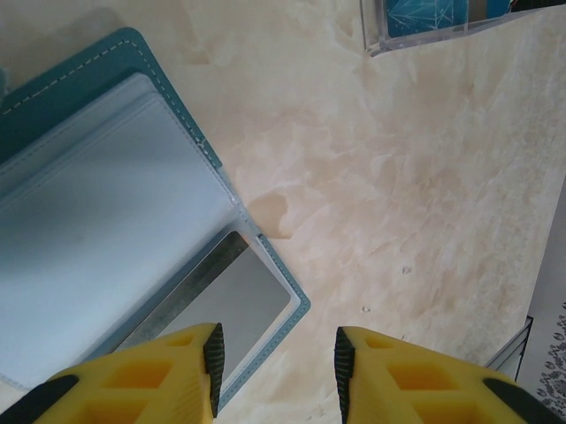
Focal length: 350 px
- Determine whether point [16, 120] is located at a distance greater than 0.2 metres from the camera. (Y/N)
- N.
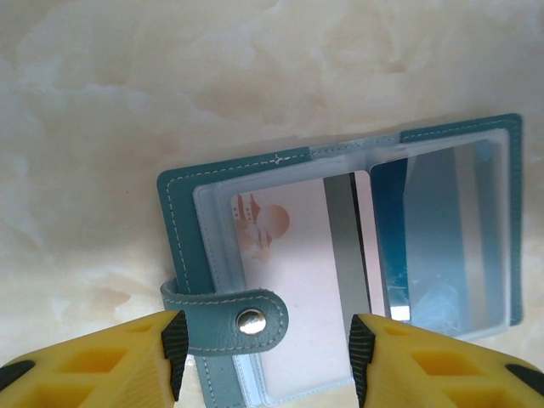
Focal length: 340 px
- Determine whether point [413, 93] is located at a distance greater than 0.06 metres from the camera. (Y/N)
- Y.
